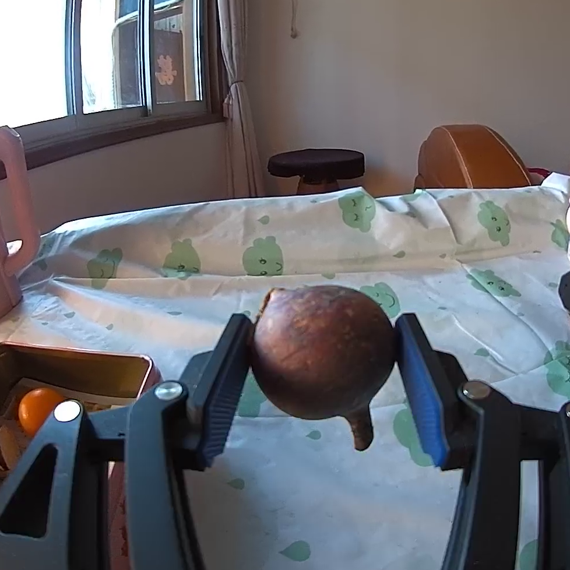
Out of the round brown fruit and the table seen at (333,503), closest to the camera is the round brown fruit.
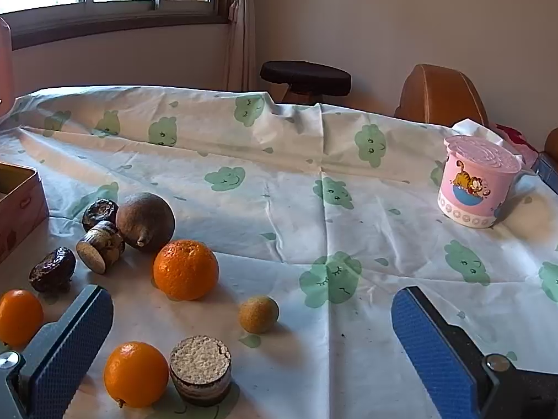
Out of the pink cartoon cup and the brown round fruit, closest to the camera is the brown round fruit.
